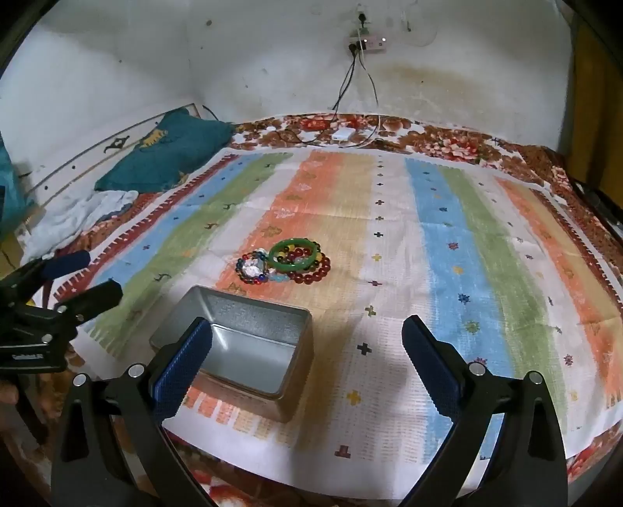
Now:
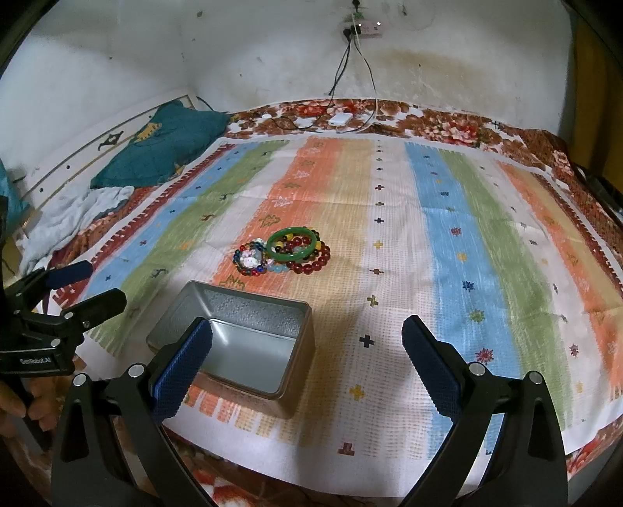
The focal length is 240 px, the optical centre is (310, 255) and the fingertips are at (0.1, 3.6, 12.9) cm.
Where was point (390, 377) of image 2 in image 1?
[386, 383]
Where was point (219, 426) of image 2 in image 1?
[217, 428]
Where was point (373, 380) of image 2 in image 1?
[370, 386]
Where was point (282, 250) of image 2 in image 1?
[283, 260]
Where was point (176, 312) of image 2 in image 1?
[178, 315]
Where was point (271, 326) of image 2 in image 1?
[271, 332]
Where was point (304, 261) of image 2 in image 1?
[304, 271]
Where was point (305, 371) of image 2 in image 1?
[303, 376]
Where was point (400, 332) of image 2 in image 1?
[397, 338]
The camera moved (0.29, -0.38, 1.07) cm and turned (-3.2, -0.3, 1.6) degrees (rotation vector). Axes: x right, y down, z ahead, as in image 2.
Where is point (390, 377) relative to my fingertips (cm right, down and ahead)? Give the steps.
In image 1: (386, 383)
Lens distortion: too large to triangulate
Depth ≈ 20.3 cm
Right of the camera ≈ 7.8 cm
Down from the camera ≈ 11.9 cm
From the fingertips = (right, down, depth) − fingertips = (7.8, 11.9, 20.3) − (0.1, 3.6, 12.9) = (7.7, 8.3, 7.4) cm
Between the fingers? no
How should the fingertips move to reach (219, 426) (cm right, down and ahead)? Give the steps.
In image 1: (217, 428)
Lens distortion: too large to triangulate
Depth ≈ 17.9 cm
Right of the camera ≈ -9.0 cm
Down from the camera ≈ 16.9 cm
From the fingertips = (right, down, depth) − fingertips = (-9.0, 16.9, 17.9) − (0.1, 3.6, 12.9) = (-9.1, 13.3, 5.0) cm
Between the fingers? no
